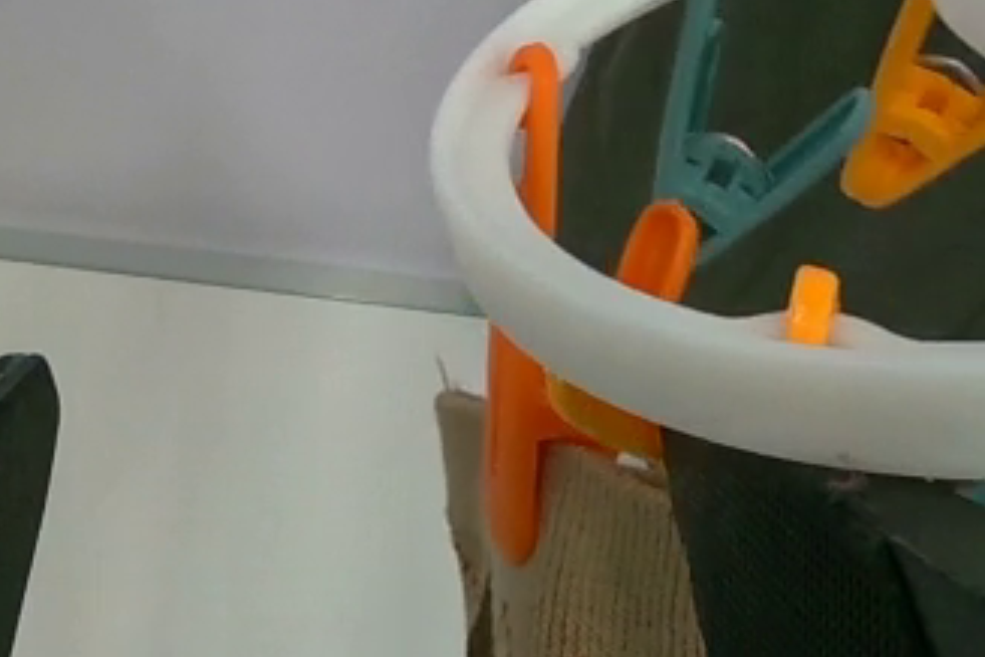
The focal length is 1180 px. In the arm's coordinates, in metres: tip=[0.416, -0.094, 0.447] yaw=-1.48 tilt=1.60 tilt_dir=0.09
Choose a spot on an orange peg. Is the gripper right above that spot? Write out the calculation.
Orange peg: pixel (516, 408)
Spot straight below the gripper: below the image
Gap right in the image ≈ 0.023 m
Gap up in the image ≈ 0.002 m
Image right, in the arm's axes = (cos(yaw), sin(yaw)) = (cos(-1.48), sin(-1.48)) = (0.091, -0.996)
Image up, in the arm's axes = (-sin(yaw), cos(yaw)) = (0.996, 0.091)
Move = gap right · image right + gap up · image up = 0.023 · (0.091, -0.996) + 0.002 · (0.996, 0.091) = (0.004, -0.023) m
Goal = tip + move = (0.416, -0.094) + (0.004, -0.023) = (0.420, -0.117) m
Distance to move = √(0.004² + (-0.023)²) = 0.023 m
Lined up (within 0.02 m)? 0.023 ≥ 0.02, so no
